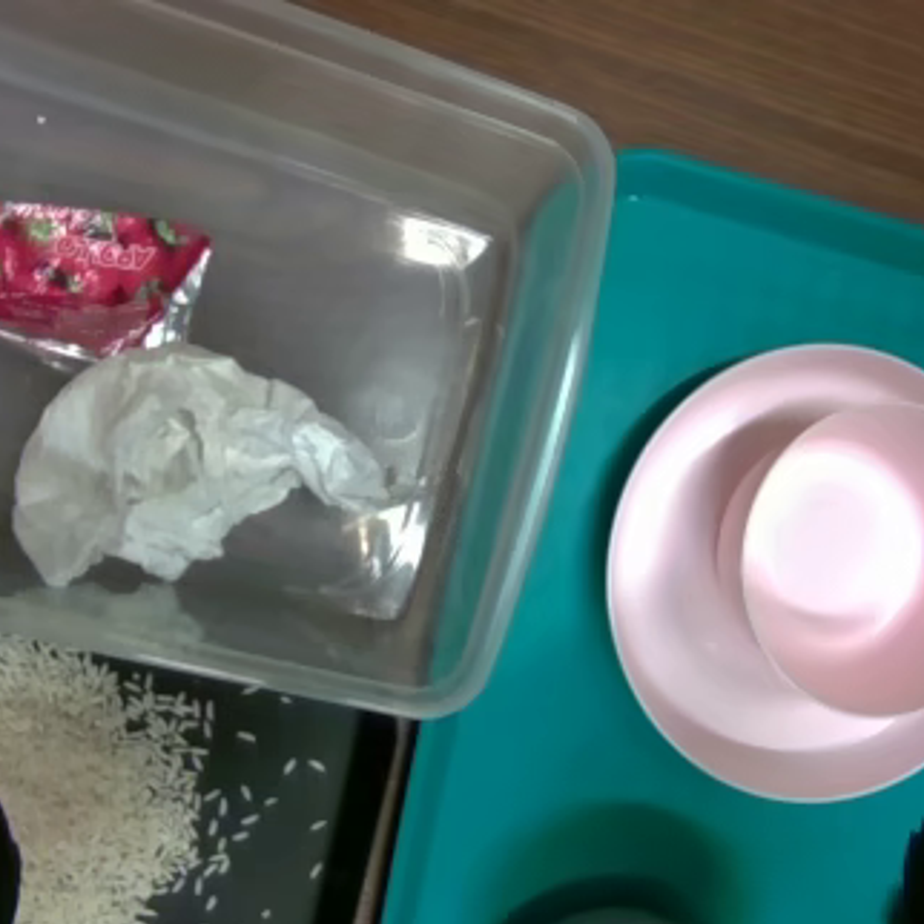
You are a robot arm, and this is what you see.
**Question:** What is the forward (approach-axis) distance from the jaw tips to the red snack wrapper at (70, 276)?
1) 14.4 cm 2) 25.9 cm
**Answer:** 2

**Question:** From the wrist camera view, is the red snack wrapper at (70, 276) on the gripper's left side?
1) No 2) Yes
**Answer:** 2

